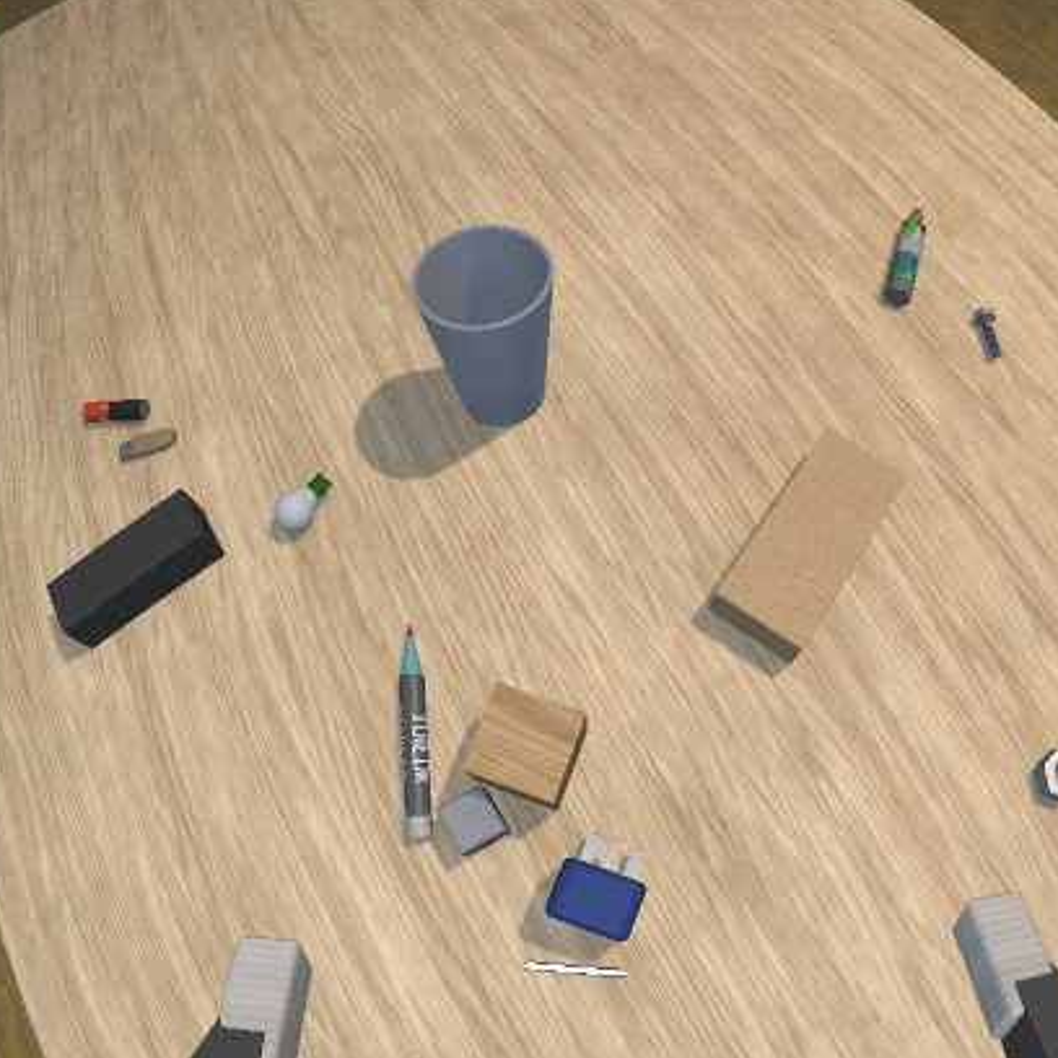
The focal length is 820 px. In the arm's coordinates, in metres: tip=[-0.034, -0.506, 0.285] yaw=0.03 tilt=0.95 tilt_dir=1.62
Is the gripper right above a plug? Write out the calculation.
Plug: at (597, 893)
Spot straight below the gripper: (614, 902)
Error right in the picture: about -0.007 m
Error up in the picture: about 0.005 m
Picture right, in the arm's axes = (cos(yaw), sin(yaw)) = (cos(0.03), sin(0.03)) = (1.000, 0.030)
Picture up, in the arm's axes = (-sin(yaw), cos(yaw)) = (-0.030, 1.000)
Move = error right * picture right + error up * picture up = -0.007 * (1.000, 0.030) + 0.005 * (-0.030, 1.000) = (-0.007, 0.005) m
Target = tip + move = (-0.034, -0.506) + (-0.007, 0.005) = (-0.041, -0.501) m
Length of the move = sqrt((-0.007)^2 + 0.005^2) = 0.009 m
Lined up (within 0.02 m)? 0.009 < 0.02, so yes
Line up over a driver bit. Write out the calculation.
Driver bit: at (576, 968)
Spot straight below the gripper: (614, 902)
Error right in the picture: about -0.019 m
Error up in the picture: about -0.032 m
Picture right, in the arm's axes = (cos(yaw), sin(yaw)) = (cos(0.03), sin(0.03)) = (1.000, 0.030)
Picture up, in the arm's axes = (-sin(yaw), cos(yaw)) = (-0.030, 1.000)
Move = error right * picture right + error up * picture up = -0.019 * (1.000, 0.030) + (-0.032) * (-0.030, 1.000) = (-0.018, -0.033) m
Target = tip + move = (-0.034, -0.506) + (-0.018, -0.033) = (-0.052, -0.539) m
Length of the move = sqrt((-0.018)^2 + (-0.033)^2) = 0.038 m
Already lined up (within 0.02 m)? 0.038 >= 0.02, so no
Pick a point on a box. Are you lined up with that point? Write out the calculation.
Box: at (807, 545)
Spot straight below the gripper: (614, 902)
Error right in the picture: about 0.110 m
Error up in the picture: about 0.171 m
Picture right, in the arm's axes = (cos(yaw), sin(yaw)) = (cos(0.03), sin(0.03)) = (1.000, 0.030)
Picture up, in the arm's axes = (-sin(yaw), cos(yaw)) = (-0.030, 1.000)
Move = error right * picture right + error up * picture up = 0.110 * (1.000, 0.030) + 0.171 * (-0.030, 1.000) = (0.105, 0.174) m
Target = tip + move = (-0.034, -0.506) + (0.105, 0.174) = (0.071, -0.332) m
Length of the move = sqrt(0.105^2 + 0.174^2) = 0.203 m
Lined up (within 0.02 m)? 0.203 >= 0.02, so no
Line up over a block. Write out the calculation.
Block: at (473, 820)
Spot straight below the gripper: (614, 902)
Error right in the picture: about -0.064 m
Error up in the picture: about 0.041 m
Picture right, in the arm's axes = (cos(yaw), sin(yaw)) = (cos(0.03), sin(0.03)) = (1.000, 0.030)
Picture up, in the arm's axes = (-sin(yaw), cos(yaw)) = (-0.030, 1.000)
Move = error right * picture right + error up * picture up = -0.064 * (1.000, 0.030) + 0.041 * (-0.030, 1.000) = (-0.065, 0.039) m
Target = tip + move = (-0.034, -0.506) + (-0.065, 0.039) = (-0.099, -0.467) m
Length of the move = sqrt((-0.065)^2 + 0.039^2) = 0.076 m
Already lined up (within 0.02 m)? 0.076 >= 0.02, so no
